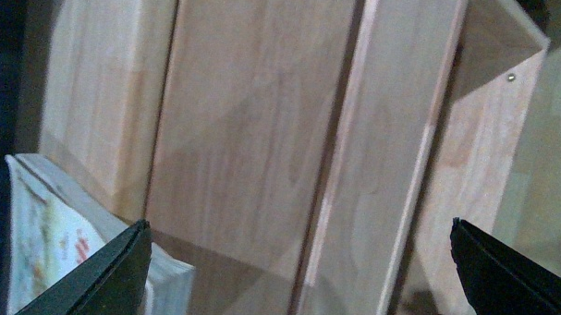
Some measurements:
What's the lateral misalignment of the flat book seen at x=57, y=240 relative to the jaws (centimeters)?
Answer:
Something like 11.7 centimeters left.
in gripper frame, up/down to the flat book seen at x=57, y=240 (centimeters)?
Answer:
Looks like 6.4 centimeters down.
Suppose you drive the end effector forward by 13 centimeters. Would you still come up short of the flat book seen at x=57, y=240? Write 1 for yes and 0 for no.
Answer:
0
